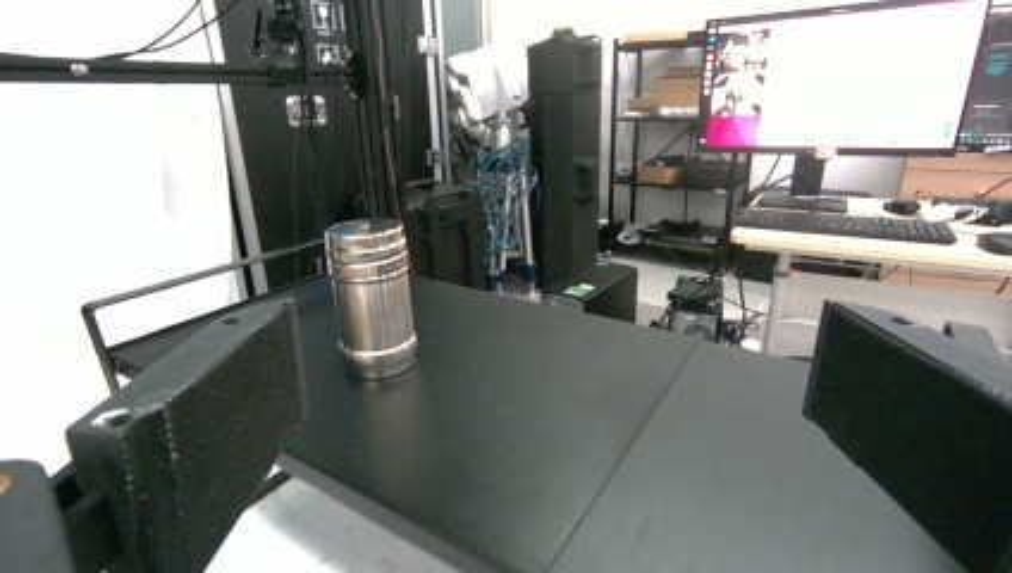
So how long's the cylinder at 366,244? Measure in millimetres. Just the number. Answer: 83
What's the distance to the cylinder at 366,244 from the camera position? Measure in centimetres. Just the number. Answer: 25.3
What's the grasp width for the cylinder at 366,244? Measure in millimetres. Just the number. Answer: 39
